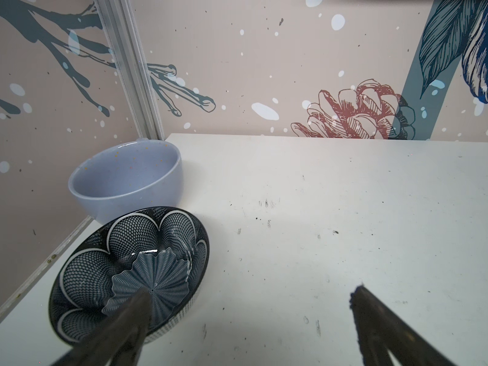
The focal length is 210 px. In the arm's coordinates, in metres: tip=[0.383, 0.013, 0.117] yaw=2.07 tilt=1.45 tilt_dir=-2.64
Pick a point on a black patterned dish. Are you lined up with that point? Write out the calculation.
Black patterned dish: at (129, 272)
Going straight down, the gripper lands: below the picture
Error right in the picture ~ -0.115 m
Error up in the picture ~ 0.069 m
Picture right, in the arm's axes = (cos(yaw), sin(yaw)) = (cos(2.07), sin(2.07)) = (-0.479, 0.878)
Picture up, in the arm's axes = (-sin(yaw), cos(yaw)) = (-0.878, -0.479)
Move = error right * picture right + error up * picture up = -0.115 * (-0.479, 0.878) + 0.069 * (-0.878, -0.479) = (-0.005, -0.134) m
Goal = tip + move = (0.383, 0.013) + (-0.005, -0.134) = (0.378, -0.121) m
Distance to move = sqrt((-0.005)**2 + (-0.134)**2) = 0.134 m
Lined up (within 0.02 m)? 0.134 >= 0.02, so no
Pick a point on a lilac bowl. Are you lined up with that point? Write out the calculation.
Lilac bowl: at (126, 181)
Going straight down, the gripper lands: below the picture
Error right in the picture ~ -0.170 m
Error up in the picture ~ 0.189 m
Picture right, in the arm's axes = (cos(yaw), sin(yaw)) = (cos(2.07), sin(2.07)) = (-0.479, 0.878)
Picture up, in the arm's axes = (-sin(yaw), cos(yaw)) = (-0.878, -0.479)
Move = error right * picture right + error up * picture up = -0.170 * (-0.479, 0.878) + 0.189 * (-0.878, -0.479) = (-0.085, -0.240) m
Goal = tip + move = (0.383, 0.013) + (-0.085, -0.240) = (0.298, -0.227) m
Distance to move = sqrt((-0.085)**2 + (-0.240)**2) = 0.255 m
Lined up (within 0.02 m)? 0.255 >= 0.02, so no
